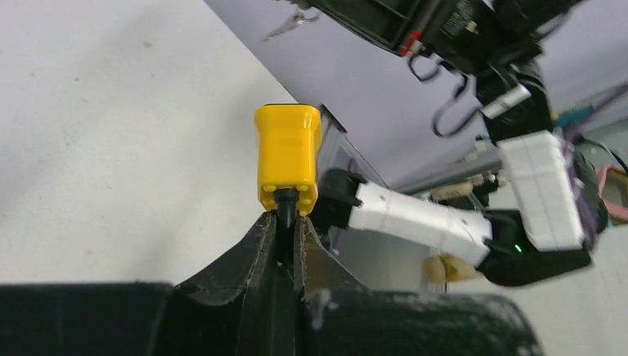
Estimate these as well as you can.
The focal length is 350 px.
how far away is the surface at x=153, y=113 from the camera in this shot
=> 0.498 m
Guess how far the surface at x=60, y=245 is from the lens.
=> 0.365 m
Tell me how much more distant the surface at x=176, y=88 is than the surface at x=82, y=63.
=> 0.096 m
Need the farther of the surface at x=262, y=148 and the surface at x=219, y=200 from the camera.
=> The surface at x=219, y=200
